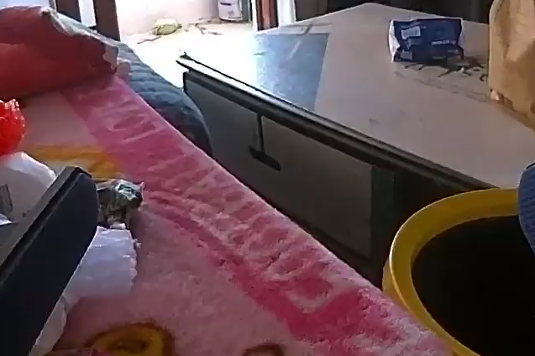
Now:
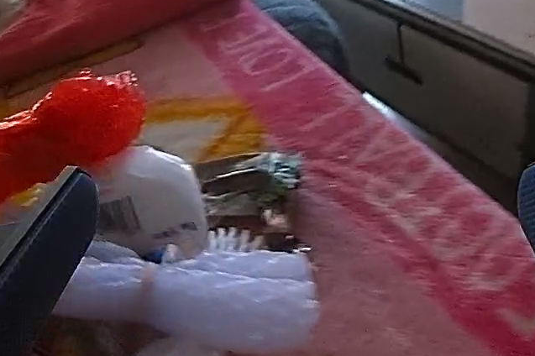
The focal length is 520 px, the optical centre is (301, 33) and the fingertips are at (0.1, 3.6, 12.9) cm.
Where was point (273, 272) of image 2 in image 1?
[104, 236]
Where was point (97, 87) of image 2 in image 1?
out of view
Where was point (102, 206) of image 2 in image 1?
out of view
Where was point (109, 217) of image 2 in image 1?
out of view
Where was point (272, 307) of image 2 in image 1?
[99, 253]
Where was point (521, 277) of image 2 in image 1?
[308, 271]
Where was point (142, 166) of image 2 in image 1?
[18, 164]
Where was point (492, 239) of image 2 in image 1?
[287, 246]
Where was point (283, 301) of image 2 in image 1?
[107, 249]
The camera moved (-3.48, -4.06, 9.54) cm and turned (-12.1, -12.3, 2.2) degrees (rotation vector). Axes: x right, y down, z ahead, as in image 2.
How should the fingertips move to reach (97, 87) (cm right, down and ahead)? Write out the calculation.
Match in image 1: out of view, so can't triangulate
Depth by eye ≈ 24.2 cm
Right of the camera ≈ -10.1 cm
Down from the camera ≈ 2.7 cm
From the fingertips = (right, down, depth) − fingertips = (-10.1, 2.7, 24.2) − (0.1, 3.6, 12.9) = (-10.2, -0.9, 11.3) cm
Between the fingers? no
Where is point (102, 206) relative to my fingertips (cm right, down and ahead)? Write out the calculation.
Match in image 1: out of view, so can't triangulate
Depth by eye ≈ 22.8 cm
Right of the camera ≈ -9.7 cm
Down from the camera ≈ 8.4 cm
From the fingertips = (right, down, depth) − fingertips = (-9.7, 8.4, 22.8) − (0.1, 3.6, 12.9) = (-9.8, 4.8, 9.9) cm
Between the fingers? no
